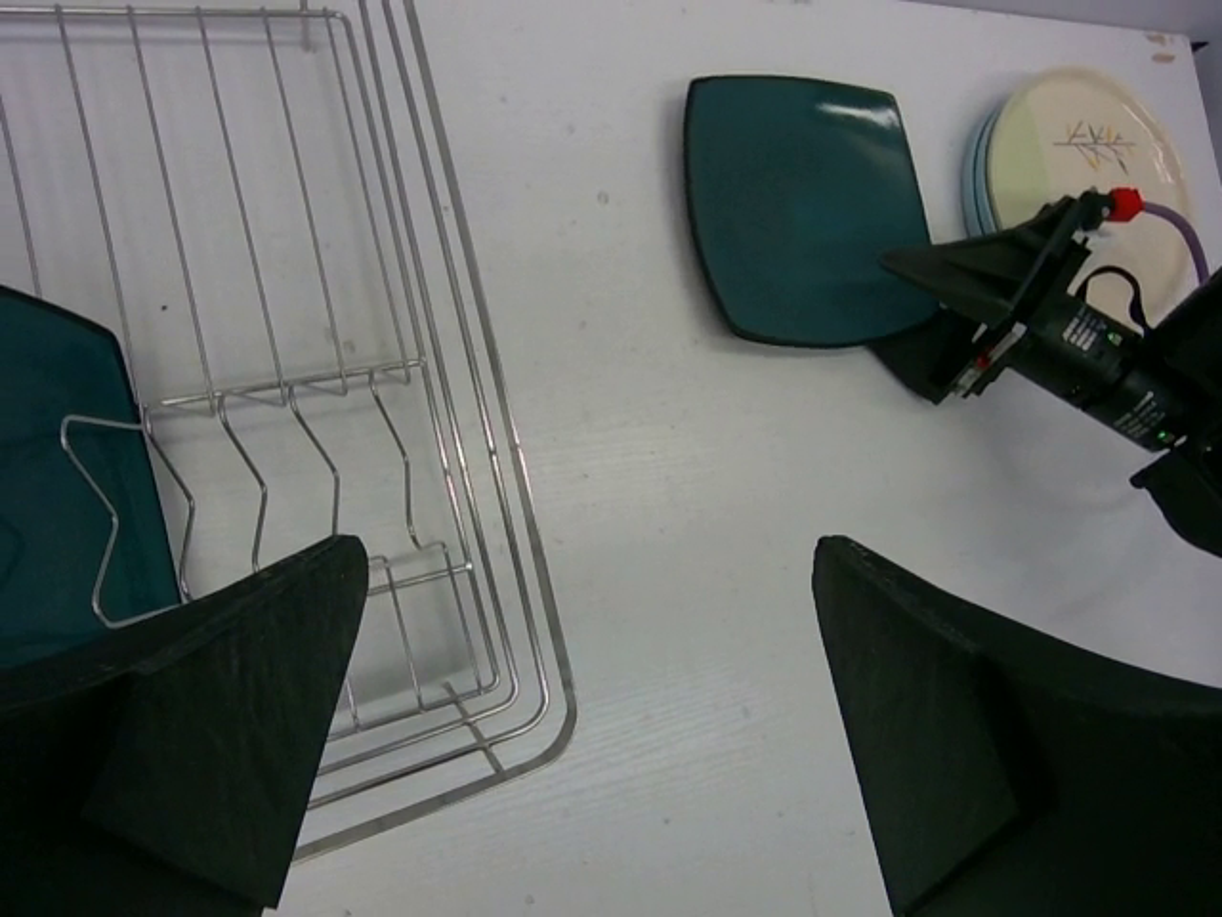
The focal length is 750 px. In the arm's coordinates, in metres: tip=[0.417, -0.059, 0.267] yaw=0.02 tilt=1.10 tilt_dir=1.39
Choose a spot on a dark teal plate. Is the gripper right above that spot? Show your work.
Dark teal plate: pixel (802, 201)
Spot straight below the gripper: (426, 581)
Offset right in the image ≈ 0.226 m
Offset up in the image ≈ 0.244 m
Image right, in the arm's axes = (cos(yaw), sin(yaw)) = (cos(0.02), sin(0.02)) = (1.000, 0.020)
Image up, in the arm's axes = (-sin(yaw), cos(yaw)) = (-0.020, 1.000)
Move = offset right · image right + offset up · image up = 0.226 · (1.000, 0.020) + 0.244 · (-0.020, 1.000) = (0.221, 0.249) m
Target = tip + move = (0.417, -0.059) + (0.221, 0.249) = (0.638, 0.190) m
Length of the move = √(0.221² + 0.249²) = 0.333 m
Lined up (within 0.02 m)? 0.333 ≥ 0.02, so no
